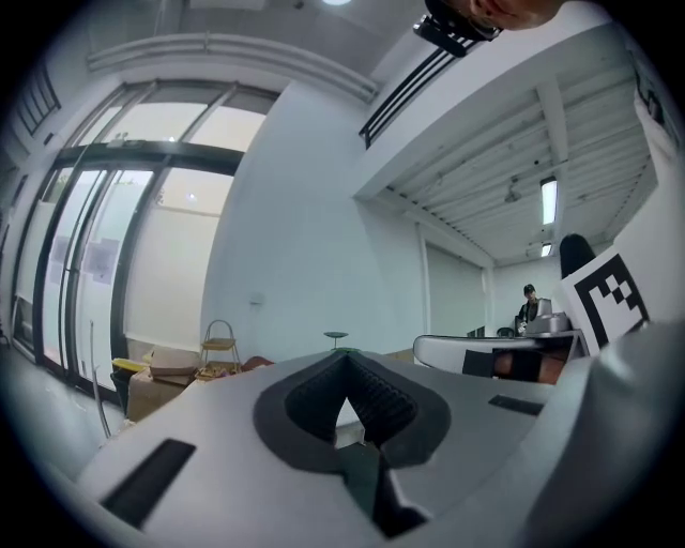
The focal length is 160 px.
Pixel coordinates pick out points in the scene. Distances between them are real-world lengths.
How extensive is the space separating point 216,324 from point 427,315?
225.4 centimetres

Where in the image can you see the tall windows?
(127, 214)

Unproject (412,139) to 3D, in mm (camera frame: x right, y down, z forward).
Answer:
(512, -1014, 983)

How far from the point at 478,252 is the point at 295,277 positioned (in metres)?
4.349

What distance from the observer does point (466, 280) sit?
3386 mm

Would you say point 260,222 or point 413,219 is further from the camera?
point 413,219

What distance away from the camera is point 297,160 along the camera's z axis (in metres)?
1.434

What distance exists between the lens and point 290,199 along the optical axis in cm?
133.4

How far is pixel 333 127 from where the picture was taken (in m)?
1.802

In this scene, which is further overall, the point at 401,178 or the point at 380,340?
the point at 401,178

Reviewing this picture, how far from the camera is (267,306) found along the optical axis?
1.103m

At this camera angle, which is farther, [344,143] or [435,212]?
[435,212]

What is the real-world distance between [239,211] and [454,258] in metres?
3.916

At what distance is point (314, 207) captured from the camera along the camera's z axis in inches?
56.78

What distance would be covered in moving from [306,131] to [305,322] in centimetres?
214.6

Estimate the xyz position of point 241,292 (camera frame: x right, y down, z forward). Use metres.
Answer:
(-0.745, 0.153, 1.028)

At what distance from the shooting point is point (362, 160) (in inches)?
62.60

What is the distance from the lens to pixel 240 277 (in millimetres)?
1042
